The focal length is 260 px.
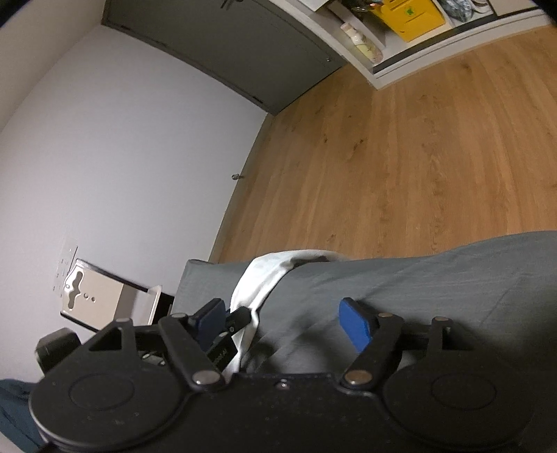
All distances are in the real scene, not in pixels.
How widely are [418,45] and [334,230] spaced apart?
3.136 feet

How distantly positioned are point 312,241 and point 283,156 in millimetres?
760

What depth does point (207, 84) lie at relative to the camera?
5.588 feet

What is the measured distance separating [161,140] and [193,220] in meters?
0.597

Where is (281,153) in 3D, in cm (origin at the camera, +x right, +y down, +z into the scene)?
(-2.4, -57.2, 160.8)

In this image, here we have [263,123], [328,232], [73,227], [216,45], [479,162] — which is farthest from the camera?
[263,123]

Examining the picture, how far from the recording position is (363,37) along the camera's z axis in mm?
911

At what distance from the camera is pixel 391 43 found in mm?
943

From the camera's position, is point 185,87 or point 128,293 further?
point 185,87

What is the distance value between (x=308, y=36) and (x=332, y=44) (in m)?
0.613

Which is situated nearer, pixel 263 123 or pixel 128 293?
pixel 128 293

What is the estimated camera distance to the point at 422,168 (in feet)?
2.327

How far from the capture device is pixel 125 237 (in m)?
1.341

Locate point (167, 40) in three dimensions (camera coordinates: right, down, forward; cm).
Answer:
(-90.0, -154.4, 138.6)

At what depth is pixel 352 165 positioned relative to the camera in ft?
3.266

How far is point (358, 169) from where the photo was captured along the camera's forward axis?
3.150 ft

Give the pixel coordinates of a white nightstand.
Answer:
(101,296)

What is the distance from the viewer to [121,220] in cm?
133.5
